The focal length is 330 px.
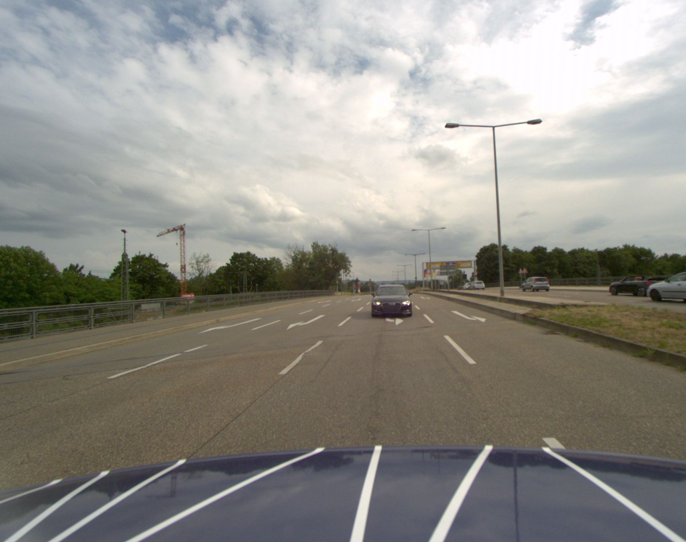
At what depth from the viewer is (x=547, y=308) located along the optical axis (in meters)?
12.0

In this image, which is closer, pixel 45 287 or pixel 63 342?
pixel 63 342

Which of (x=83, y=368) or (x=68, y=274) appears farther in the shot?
(x=68, y=274)

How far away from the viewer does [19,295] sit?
58.8 metres

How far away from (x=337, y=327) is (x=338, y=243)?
51.6 metres

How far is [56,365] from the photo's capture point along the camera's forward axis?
8.90 meters

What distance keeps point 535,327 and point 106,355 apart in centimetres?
1266

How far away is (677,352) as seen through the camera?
5366mm

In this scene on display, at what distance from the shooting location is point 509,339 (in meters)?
8.66

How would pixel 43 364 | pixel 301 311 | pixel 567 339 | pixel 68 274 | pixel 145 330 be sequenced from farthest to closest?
pixel 68 274 → pixel 301 311 → pixel 145 330 → pixel 43 364 → pixel 567 339

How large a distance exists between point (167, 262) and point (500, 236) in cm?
8255

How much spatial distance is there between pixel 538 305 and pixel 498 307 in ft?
9.26

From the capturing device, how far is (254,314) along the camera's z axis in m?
20.3

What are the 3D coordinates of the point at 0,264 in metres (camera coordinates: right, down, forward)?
(-54.24, -0.94, 59.23)

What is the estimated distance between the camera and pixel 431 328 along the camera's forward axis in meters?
11.5

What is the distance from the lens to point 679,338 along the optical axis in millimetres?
6091

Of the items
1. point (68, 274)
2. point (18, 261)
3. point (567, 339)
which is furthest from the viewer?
point (68, 274)

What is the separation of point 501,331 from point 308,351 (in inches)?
249

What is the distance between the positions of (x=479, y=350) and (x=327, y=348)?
380cm

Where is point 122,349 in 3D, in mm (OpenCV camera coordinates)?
(-6486, 2386, 10544)

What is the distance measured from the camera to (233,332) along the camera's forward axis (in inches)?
504

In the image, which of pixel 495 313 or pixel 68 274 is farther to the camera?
pixel 68 274

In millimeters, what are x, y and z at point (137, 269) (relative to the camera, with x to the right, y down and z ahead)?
(-47852, -280, 83823)
